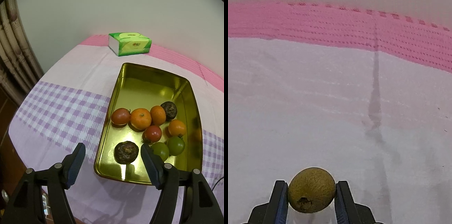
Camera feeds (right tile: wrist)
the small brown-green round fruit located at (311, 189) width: 0.025 metres
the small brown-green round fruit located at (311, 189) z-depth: 0.108 metres
